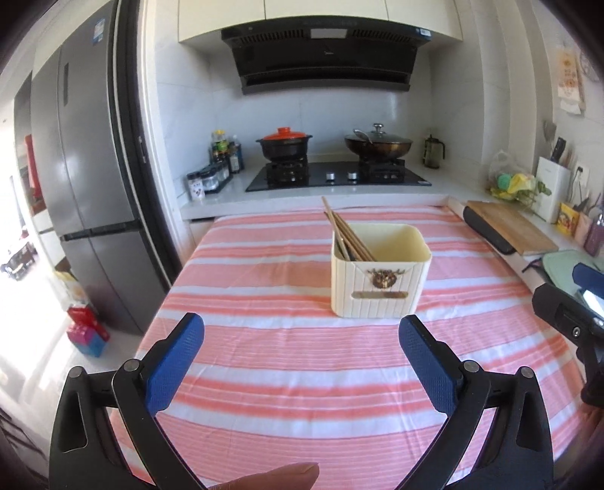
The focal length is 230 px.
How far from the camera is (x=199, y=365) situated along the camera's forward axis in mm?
323

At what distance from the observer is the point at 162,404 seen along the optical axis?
6.1 centimetres

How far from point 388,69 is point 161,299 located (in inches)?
63.36

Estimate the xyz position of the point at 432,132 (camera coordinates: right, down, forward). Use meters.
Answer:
(0.777, -0.686, 1.086)

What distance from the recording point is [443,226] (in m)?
0.642

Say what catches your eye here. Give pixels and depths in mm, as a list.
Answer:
- pink-striped tablecloth (302,362): 329 mm
- cream utensil holder (379,277): 336 mm

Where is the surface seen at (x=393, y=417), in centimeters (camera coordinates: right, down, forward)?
(12.5, 22.4, 23.4)

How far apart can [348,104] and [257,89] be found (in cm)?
49.5

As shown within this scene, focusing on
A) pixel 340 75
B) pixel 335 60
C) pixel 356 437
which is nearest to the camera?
pixel 356 437

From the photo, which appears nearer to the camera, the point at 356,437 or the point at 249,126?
the point at 356,437

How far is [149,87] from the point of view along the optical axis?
19.84 inches

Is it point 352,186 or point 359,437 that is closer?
point 359,437

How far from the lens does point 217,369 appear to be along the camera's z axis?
31.9 cm

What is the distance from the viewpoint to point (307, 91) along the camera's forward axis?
1045 millimetres

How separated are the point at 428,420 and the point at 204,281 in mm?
514

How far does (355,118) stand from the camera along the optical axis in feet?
3.673

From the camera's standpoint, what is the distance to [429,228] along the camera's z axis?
63.7 cm

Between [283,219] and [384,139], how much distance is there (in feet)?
1.821
